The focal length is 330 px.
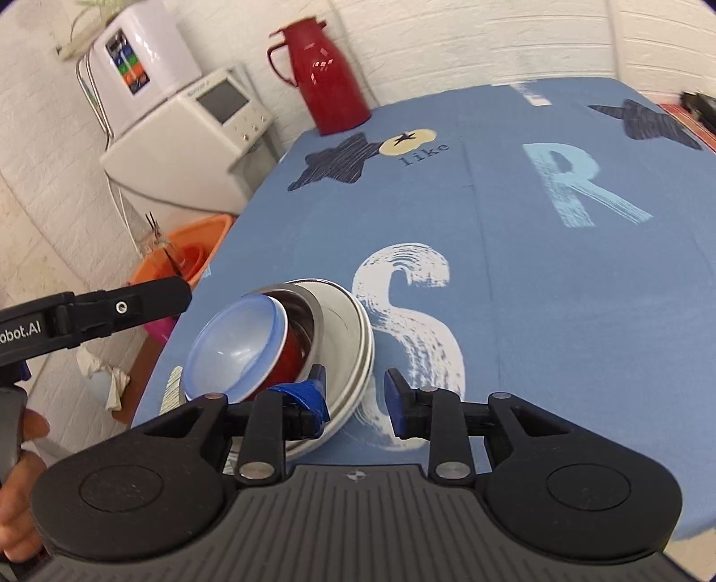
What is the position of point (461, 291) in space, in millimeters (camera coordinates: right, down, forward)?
(97, -1, 302)

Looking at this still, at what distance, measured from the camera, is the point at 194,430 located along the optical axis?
0.07m

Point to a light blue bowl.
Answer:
(233, 345)

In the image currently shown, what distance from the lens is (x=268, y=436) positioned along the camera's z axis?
0.07 meters

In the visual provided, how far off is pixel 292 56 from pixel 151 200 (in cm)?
56.6

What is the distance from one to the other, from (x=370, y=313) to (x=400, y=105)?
631 millimetres

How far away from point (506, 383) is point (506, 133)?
16.88 inches

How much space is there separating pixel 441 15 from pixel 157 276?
99.9cm

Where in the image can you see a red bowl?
[291,354]

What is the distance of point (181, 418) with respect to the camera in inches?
2.97

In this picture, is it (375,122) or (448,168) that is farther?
(375,122)

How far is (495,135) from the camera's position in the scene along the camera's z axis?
1.551 ft

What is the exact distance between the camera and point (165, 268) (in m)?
0.81

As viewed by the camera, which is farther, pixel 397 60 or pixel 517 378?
pixel 397 60

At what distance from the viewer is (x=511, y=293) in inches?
10.98

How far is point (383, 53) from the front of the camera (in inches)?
26.14

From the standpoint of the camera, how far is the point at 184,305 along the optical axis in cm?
15.3

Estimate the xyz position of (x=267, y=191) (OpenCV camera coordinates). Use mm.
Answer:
(-179, -200, 631)

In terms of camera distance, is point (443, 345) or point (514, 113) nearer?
point (443, 345)
